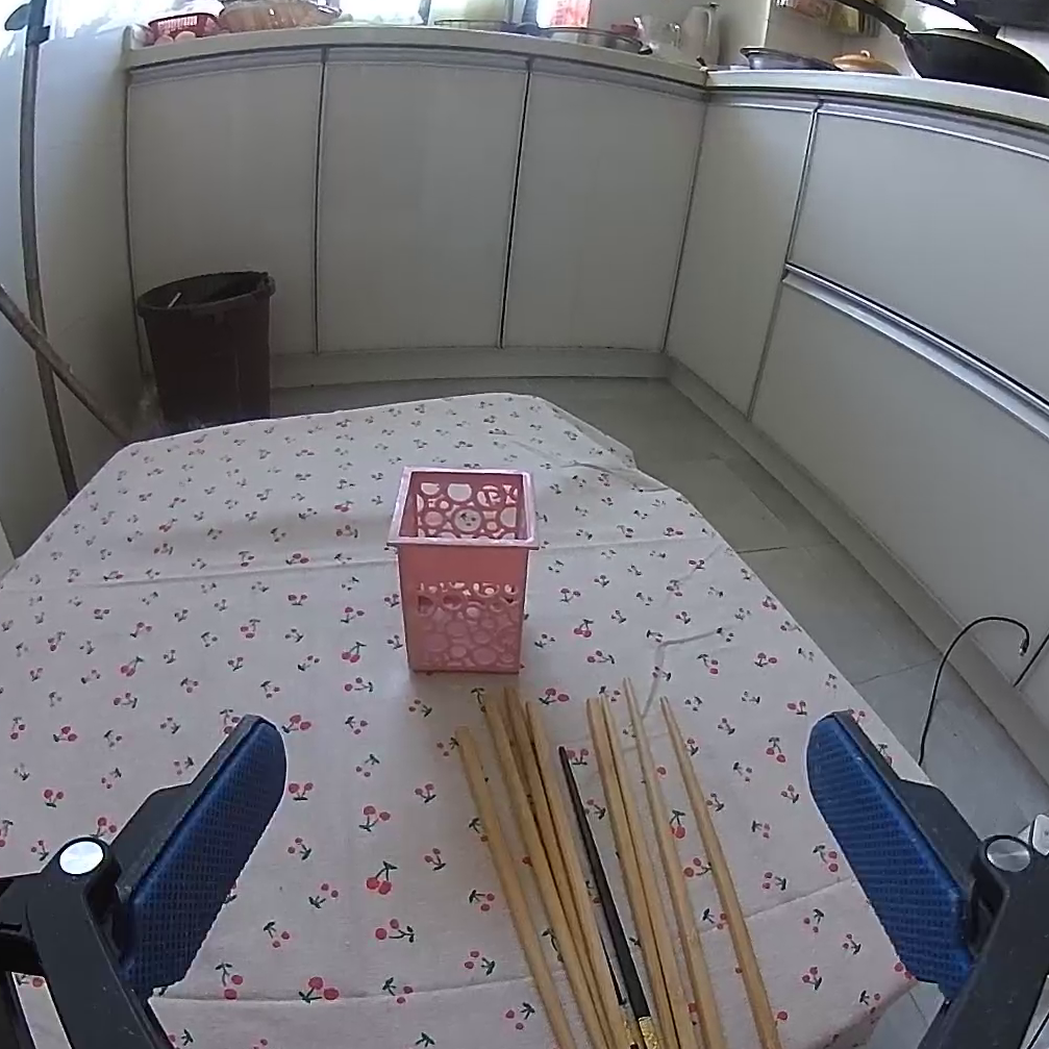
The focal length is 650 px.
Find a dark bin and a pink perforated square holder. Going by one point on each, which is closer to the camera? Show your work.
Dark bin: pixel (206, 349), depth ≈ 90.4 cm
Pink perforated square holder: pixel (464, 585), depth ≈ 33.6 cm
Depths: 33.6 < 90.4
Closer to the camera: pink perforated square holder
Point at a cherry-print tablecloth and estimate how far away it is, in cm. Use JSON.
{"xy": [133, 656], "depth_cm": 34.5}
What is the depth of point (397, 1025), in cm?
20.7
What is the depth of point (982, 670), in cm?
73.3
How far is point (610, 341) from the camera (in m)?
1.436
